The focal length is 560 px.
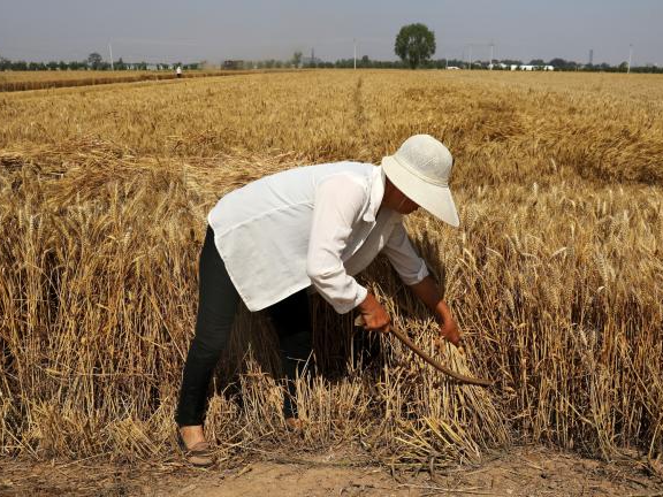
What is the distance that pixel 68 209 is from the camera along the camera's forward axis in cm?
291

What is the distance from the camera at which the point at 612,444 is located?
88.5 inches

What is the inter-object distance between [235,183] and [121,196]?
81cm

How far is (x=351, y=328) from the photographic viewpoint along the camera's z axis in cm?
264

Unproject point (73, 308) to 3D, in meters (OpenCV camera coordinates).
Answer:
(-1.14, 0.27, 2.57)

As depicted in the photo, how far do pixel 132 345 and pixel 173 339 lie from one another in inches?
8.0

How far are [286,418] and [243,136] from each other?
5072 millimetres

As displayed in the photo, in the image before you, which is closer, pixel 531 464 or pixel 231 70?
pixel 531 464

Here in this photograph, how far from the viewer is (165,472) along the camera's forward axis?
7.81ft

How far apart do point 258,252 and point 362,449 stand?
3.34ft

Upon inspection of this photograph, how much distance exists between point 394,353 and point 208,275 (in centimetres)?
90

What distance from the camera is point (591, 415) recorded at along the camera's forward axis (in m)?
2.29

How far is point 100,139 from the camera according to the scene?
20.1 feet

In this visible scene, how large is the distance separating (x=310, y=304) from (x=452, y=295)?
0.69 meters

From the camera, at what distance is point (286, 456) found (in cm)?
245

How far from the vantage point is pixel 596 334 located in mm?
2220

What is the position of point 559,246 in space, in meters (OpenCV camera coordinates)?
(1.00, -0.01, 2.38)

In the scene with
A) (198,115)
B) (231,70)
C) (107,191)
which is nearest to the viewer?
(107,191)

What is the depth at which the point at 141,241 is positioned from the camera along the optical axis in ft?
8.73

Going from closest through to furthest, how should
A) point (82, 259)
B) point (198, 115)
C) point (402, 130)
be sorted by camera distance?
point (82, 259)
point (402, 130)
point (198, 115)

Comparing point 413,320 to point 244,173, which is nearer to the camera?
point 413,320

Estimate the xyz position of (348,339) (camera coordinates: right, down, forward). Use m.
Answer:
(0.08, 0.44, 2.67)

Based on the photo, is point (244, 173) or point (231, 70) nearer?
point (244, 173)
